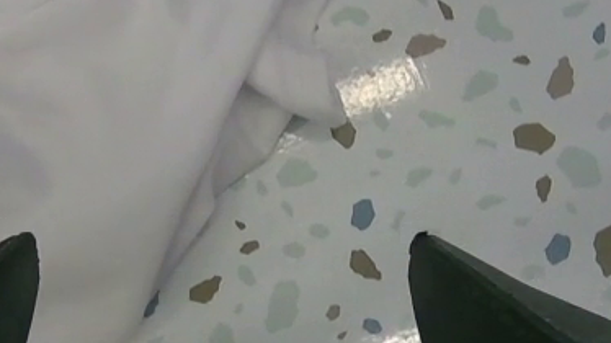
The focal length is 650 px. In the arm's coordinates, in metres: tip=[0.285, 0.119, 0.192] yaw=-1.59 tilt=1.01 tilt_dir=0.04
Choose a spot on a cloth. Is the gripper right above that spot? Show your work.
Cloth: pixel (46, 61)
Going straight down, the gripper lands at: (256, 256)
Offset right in the picture ≈ -0.101 m
Offset up in the picture ≈ 0.095 m
Picture right, in the arm's axes = (cos(yaw), sin(yaw)) = (cos(-1.59), sin(-1.59)) = (-0.019, -1.000)
Picture up, in the arm's axes = (-sin(yaw), cos(yaw)) = (1.000, -0.019)
Move = offset right * picture right + offset up * picture up = -0.101 * (-0.019, -1.000) + 0.095 * (1.000, -0.019) = (0.097, 0.099) m
Target = tip + move = (0.285, 0.119) + (0.097, 0.099) = (0.382, 0.218) m
Length of the move = sqrt(0.097^2 + 0.099^2) = 0.139 m
Lined up (within 0.02 m)? 0.139 >= 0.02, so no
